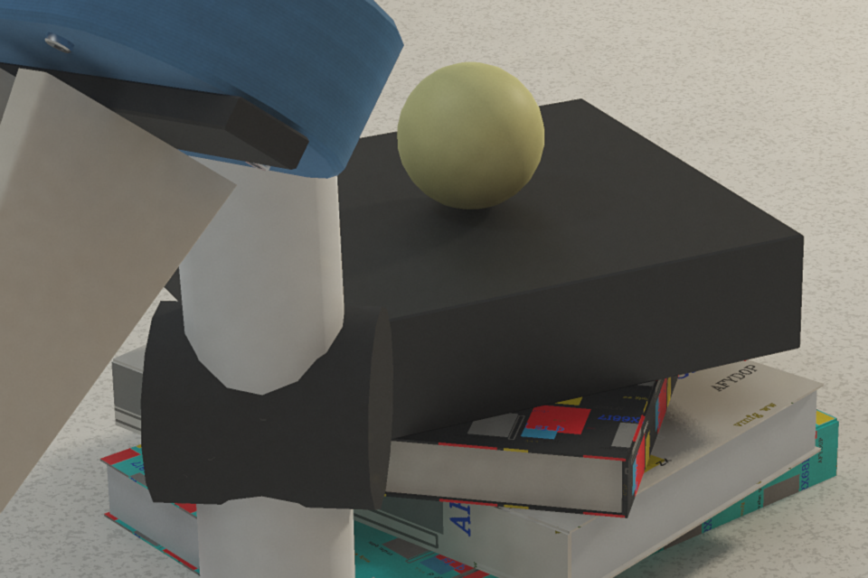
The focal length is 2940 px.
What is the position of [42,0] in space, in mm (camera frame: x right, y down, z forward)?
(-65, -48, 487)

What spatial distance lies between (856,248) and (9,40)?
95.1 centimetres

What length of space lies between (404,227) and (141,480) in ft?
0.479

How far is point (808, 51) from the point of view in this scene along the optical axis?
5.589ft

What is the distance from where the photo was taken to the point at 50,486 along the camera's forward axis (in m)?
1.205

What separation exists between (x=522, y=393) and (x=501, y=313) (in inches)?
1.36

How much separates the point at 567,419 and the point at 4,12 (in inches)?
23.45

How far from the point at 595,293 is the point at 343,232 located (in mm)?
105

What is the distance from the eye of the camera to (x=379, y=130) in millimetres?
1591

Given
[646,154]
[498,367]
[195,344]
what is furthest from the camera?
[646,154]

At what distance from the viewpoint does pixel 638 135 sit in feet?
3.975

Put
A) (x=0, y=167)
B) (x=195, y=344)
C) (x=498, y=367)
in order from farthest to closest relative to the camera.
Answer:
(x=498, y=367) > (x=195, y=344) > (x=0, y=167)

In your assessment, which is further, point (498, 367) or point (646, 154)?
point (646, 154)

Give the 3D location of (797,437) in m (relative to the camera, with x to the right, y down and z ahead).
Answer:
(0.143, 0.058, 1.154)

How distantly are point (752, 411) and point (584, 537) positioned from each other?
0.111 m

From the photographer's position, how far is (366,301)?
1057 millimetres

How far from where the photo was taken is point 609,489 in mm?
1052

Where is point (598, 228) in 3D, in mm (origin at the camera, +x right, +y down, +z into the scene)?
(62, -23, 1117)

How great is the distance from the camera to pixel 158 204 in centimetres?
50.9

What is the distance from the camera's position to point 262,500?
0.936 meters

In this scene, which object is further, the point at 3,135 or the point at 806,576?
the point at 806,576

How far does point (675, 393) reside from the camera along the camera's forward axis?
114.9 centimetres

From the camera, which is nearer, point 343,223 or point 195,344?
point 195,344
